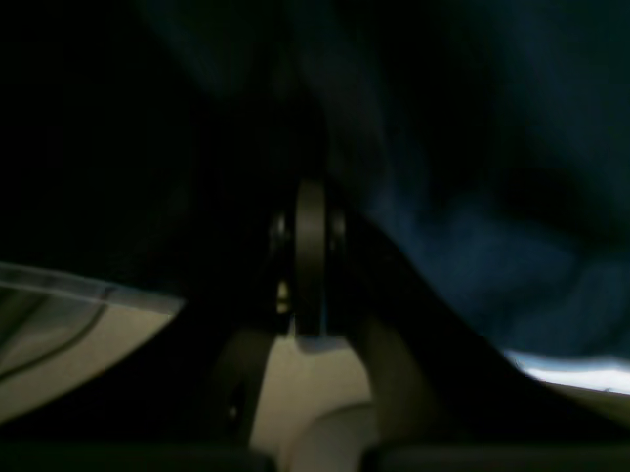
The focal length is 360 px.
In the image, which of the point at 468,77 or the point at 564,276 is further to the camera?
the point at 564,276

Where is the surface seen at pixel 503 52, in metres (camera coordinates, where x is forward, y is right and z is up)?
(0.106, 0.056, 0.055)

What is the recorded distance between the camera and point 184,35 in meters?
0.10

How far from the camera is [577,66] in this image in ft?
0.36

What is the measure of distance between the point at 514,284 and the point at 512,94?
7.2 cm

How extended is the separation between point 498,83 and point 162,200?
0.12 m

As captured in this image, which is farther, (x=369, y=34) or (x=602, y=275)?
(x=602, y=275)

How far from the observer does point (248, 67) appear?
10.7 centimetres

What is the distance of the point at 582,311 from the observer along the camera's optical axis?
145mm

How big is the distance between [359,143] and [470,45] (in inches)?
1.68

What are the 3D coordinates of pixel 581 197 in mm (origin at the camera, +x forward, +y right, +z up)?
(128, 95, 14)

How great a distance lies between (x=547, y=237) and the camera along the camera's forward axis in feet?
0.44

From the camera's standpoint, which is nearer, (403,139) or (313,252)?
(313,252)

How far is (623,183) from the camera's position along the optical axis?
0.13 metres

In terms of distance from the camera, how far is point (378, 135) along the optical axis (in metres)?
0.12

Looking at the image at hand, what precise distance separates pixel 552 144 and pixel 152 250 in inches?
5.67

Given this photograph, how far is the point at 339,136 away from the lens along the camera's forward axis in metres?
0.12

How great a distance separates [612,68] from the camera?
110mm

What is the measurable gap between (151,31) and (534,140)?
122mm

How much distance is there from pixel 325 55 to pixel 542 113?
0.236 feet

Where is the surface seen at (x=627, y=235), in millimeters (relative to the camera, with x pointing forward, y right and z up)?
(136, 119, 0)
